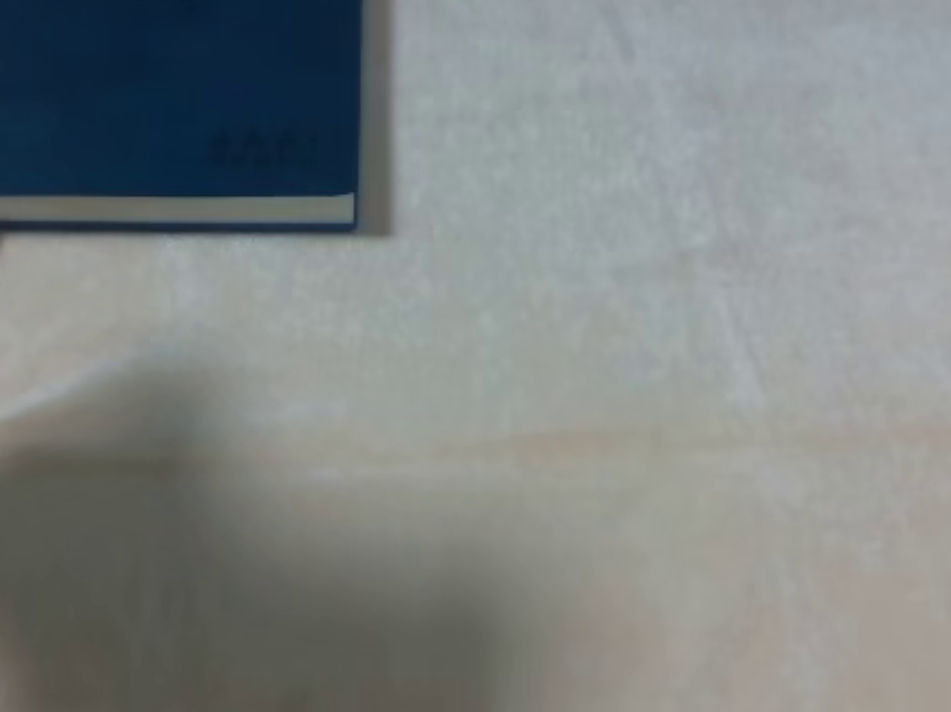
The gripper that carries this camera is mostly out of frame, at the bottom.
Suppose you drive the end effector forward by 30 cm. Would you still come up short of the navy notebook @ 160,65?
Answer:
Yes.
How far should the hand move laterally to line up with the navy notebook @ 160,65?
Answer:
0.11 m to the left to line up with the navy notebook @ 160,65.
